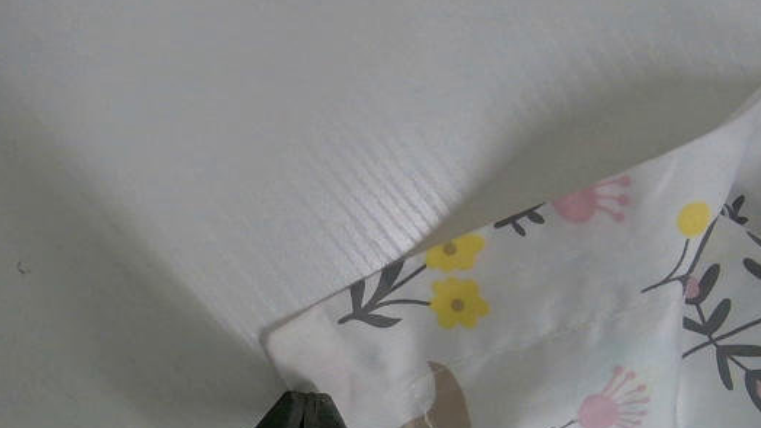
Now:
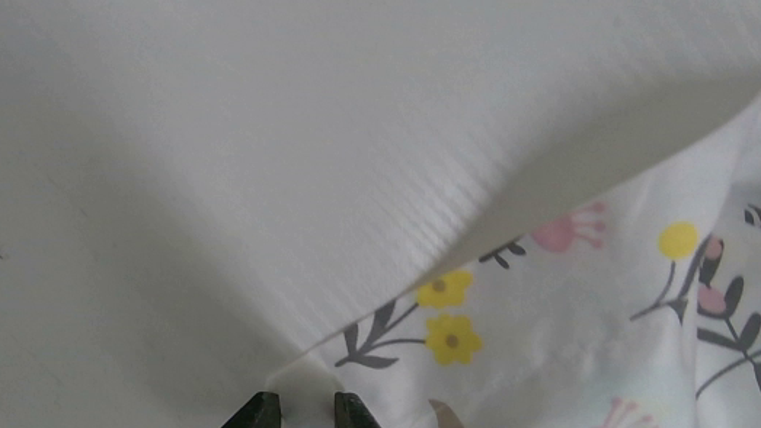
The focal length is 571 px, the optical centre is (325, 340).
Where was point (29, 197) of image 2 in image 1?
[56, 212]
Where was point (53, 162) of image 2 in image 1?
[84, 177]
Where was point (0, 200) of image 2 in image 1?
[23, 213]
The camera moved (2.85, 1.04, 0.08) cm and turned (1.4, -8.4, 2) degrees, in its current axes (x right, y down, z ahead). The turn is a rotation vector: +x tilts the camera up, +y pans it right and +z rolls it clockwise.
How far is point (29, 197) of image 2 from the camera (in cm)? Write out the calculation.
Match in image 1: (56, 212)
Lens distortion: small
Without the rotation = (56, 212) rotated by (-1.4, 8.4, -2) degrees = (150, 241)
Disparity in x = 150 − 29 = 121 px
Pixels from centre = 150 − 325 = -175 px
Depth = (focal length × move right − pixels from centre × move ahead) ÷ disparity = (571 × 2.85 − (-175) × 0.08) ÷ 121 = (1627.35 − (-14)) ÷ 121 = 1641.35 ÷ 121 = 13.6 cm
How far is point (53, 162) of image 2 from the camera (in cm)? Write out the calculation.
Match in image 1: (84, 177)
Lens distortion: small
Without the rotation = (84, 177) rotated by (-1.4, 8.4, -2) degrees = (174, 206)
Disparity in x = 174 − 53 = 121 px
Pixels from centre = 174 − 325 = -151 px
Depth = (focal length × move right − pixels from centre × move ahead) ÷ disparity = (571 × 2.85 − (-151) × 0.08) ÷ 121 = (1627.35 − (-12.08)) ÷ 121 = 1639.43 ÷ 121 = 13.5 cm
